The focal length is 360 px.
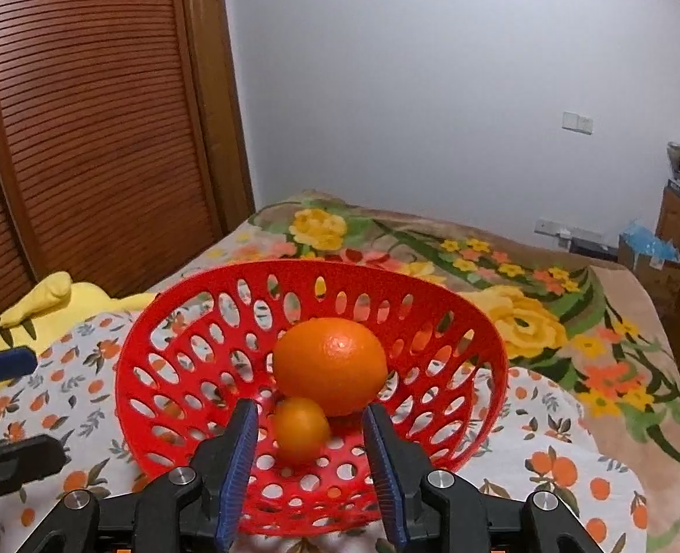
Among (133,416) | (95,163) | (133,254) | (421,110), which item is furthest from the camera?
(421,110)

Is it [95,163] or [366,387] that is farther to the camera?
[95,163]

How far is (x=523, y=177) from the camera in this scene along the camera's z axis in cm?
171.8

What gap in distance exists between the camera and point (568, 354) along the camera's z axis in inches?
26.78

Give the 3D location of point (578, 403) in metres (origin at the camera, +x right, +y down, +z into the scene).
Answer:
(0.457, 0.221, 0.533)

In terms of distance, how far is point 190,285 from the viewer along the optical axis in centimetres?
27.4

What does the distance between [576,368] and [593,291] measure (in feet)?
1.281

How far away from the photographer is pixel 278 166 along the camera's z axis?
2280 millimetres

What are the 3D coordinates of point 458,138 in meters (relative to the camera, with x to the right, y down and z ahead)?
(0.643, -0.755, 1.762)

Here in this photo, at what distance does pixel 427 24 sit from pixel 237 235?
1468 mm

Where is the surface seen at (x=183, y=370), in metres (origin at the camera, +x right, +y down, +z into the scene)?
(-0.120, 0.071, 0.250)

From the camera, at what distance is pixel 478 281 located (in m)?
0.970

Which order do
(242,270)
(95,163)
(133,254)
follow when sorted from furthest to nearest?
(133,254), (95,163), (242,270)

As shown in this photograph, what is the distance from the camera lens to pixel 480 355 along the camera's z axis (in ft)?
0.689

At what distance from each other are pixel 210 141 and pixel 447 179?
4.226ft

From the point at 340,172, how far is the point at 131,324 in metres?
1.890

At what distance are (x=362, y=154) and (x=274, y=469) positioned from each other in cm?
200.0

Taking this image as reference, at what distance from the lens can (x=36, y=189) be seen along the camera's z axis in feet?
2.073

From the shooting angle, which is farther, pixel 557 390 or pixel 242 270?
pixel 557 390

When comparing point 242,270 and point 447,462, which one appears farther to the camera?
point 242,270

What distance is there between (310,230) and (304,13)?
144.5 cm

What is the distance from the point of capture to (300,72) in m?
1.883

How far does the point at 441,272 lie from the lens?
1.018 meters
